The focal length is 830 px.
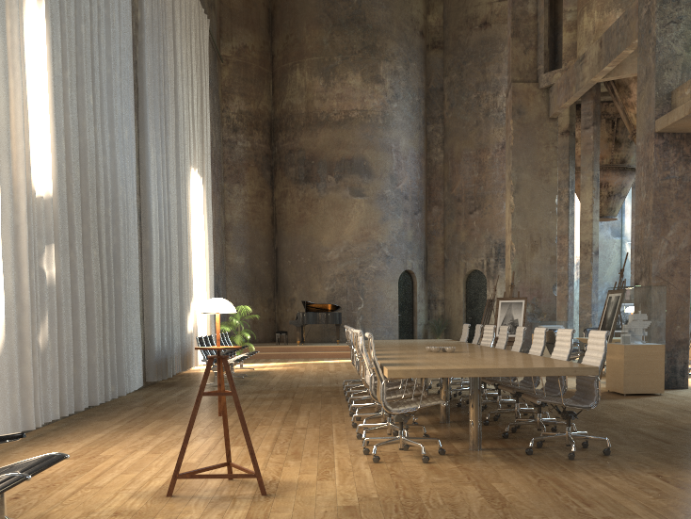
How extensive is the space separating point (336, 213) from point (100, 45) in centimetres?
1475

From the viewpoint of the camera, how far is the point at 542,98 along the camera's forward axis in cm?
1964

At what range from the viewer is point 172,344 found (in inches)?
611

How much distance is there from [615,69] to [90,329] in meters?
11.2

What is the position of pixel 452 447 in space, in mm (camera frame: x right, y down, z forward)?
(931, 1634, 7046)

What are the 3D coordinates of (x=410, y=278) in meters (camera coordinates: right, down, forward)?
(2.12, 0.62, 26.83)

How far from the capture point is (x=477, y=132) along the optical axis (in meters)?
26.7

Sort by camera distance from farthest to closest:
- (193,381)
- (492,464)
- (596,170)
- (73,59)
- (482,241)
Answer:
(482,241) > (596,170) > (193,381) > (73,59) > (492,464)

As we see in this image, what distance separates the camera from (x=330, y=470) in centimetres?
608

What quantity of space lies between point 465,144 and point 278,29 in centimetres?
688

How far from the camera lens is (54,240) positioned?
916 cm

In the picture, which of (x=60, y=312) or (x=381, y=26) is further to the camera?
(x=381, y=26)

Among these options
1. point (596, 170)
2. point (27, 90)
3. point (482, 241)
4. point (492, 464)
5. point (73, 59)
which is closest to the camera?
point (492, 464)

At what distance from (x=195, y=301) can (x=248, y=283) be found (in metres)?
7.96

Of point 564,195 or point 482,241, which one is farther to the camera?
point 482,241

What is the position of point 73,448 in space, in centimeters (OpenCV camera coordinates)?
(-242, 168, 734)

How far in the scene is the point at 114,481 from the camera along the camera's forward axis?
5794mm

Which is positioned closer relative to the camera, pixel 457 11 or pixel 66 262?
pixel 66 262

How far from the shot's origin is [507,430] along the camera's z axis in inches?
297

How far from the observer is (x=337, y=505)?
194 inches

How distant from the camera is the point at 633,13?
14392 millimetres

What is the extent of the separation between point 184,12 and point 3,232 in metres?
11.8

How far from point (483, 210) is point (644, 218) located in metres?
13.7
